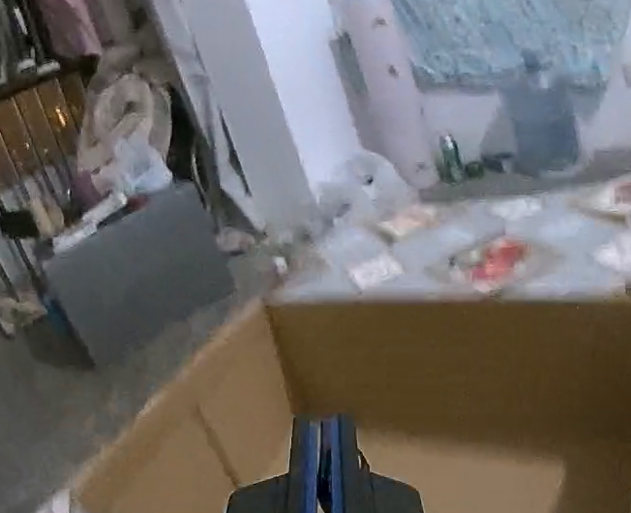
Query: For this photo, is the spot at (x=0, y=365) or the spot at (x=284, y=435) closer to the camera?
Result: the spot at (x=284, y=435)
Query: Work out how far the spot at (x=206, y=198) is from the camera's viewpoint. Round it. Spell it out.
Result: two hundred thirty-six centimetres
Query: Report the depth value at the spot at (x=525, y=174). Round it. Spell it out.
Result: two hundred twenty centimetres
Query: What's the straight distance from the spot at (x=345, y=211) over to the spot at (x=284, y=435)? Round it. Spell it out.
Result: one hundred fifty-nine centimetres
